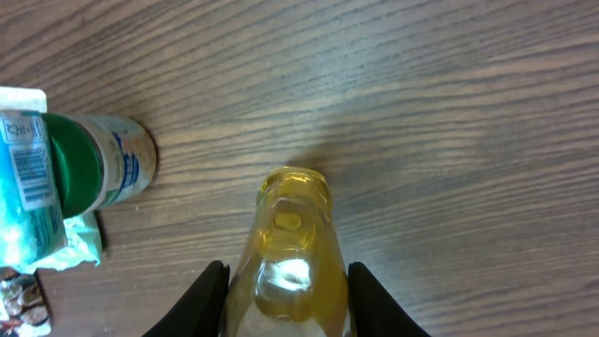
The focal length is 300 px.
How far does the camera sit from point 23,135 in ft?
0.483

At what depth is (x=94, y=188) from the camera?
18.1 cm

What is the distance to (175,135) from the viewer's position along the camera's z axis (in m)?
0.240

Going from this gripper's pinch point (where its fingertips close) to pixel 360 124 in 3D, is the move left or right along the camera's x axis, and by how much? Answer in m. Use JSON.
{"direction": "right", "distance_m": 0.046}

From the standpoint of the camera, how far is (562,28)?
191mm

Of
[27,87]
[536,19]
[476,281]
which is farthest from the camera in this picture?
[27,87]

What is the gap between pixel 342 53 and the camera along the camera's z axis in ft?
0.699

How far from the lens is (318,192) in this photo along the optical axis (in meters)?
0.167

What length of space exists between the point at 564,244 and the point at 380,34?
0.196m

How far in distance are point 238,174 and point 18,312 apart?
0.238 m

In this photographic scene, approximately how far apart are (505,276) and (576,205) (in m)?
0.068

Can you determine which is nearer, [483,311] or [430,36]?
[430,36]

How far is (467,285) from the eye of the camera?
22.5cm

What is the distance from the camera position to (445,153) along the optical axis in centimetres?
21.3

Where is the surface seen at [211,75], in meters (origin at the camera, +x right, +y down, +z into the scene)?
(-0.064, -0.070, 0.229)

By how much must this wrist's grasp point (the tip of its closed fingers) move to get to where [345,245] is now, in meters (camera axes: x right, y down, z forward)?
(0.038, 0.026, 0.139)

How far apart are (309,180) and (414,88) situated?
0.339ft

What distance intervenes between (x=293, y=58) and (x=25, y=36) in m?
0.223

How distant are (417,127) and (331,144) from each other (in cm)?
6.2

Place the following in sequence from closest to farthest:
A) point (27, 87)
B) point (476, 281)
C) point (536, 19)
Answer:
point (536, 19) < point (476, 281) < point (27, 87)

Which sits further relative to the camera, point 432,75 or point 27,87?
point 27,87

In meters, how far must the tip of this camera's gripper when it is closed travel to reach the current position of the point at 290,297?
0.012

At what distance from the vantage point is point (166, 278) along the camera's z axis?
262 mm

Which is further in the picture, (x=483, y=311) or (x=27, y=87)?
(x=27, y=87)

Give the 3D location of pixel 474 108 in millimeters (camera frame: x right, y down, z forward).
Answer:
(121, -40, 206)

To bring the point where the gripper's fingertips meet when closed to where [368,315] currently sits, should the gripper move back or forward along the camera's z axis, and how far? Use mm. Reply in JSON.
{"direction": "back", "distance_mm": 28}

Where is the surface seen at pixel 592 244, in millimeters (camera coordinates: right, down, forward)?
(205, 54, 208)
